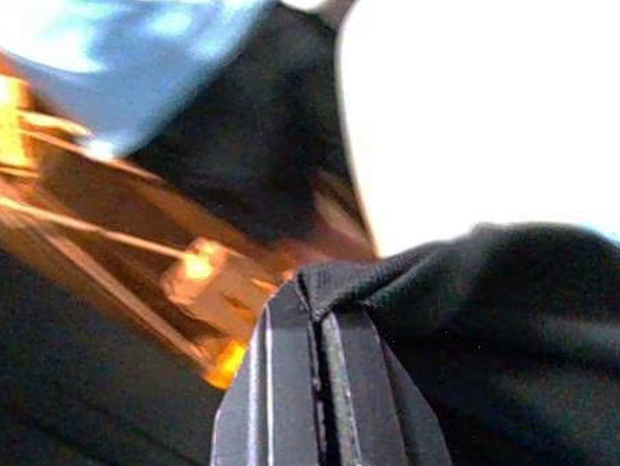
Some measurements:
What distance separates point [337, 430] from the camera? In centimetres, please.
approximately 6.8cm
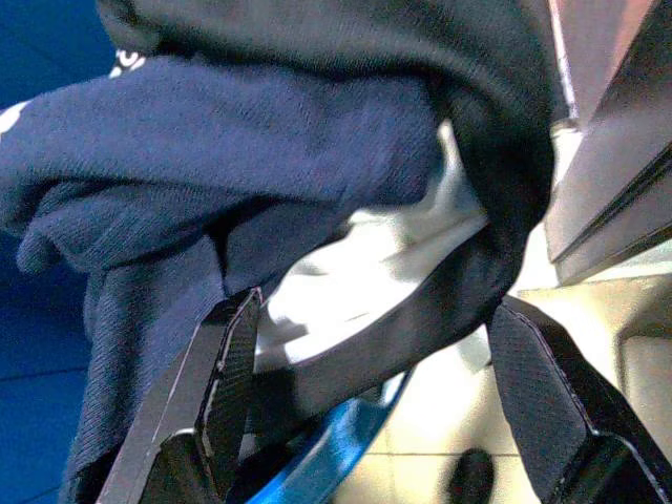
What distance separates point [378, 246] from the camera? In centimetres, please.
approximately 11.7cm
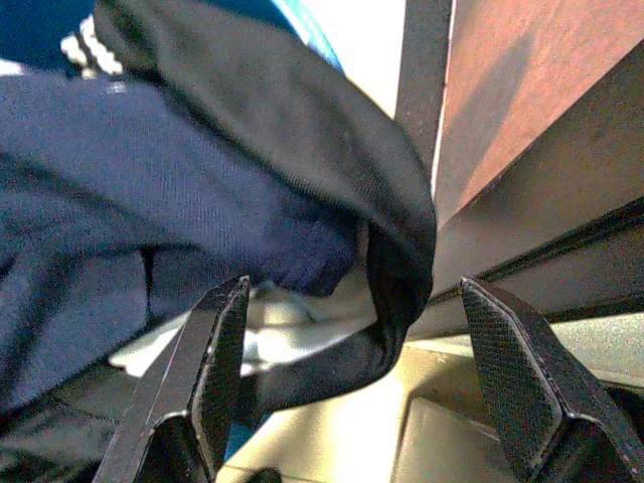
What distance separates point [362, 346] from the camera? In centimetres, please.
approximately 15.2cm
